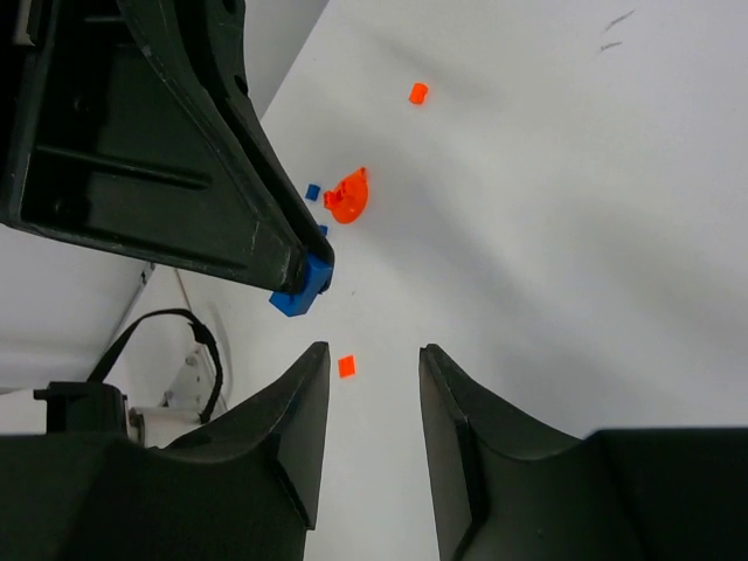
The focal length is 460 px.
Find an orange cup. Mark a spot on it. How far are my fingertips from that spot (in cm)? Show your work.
Where the fingertips would meet: pixel (373, 353), depth ≈ 14.9 cm
Orange cup: pixel (347, 199), depth ≈ 42.1 cm
Forward = object depth - fingertip depth = 42.1 - 14.9 = 27.2 cm
Right of the fingertips ≈ -2.9 cm
Down from the fingertips ≈ -10.1 cm
Distance = √(forward² + right² + down²) = √(27.2² + (-2.9)² + (-10.1)²) = 29.2 cm
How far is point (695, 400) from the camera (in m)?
0.226
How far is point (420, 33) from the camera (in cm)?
41.5
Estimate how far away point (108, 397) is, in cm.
41.4
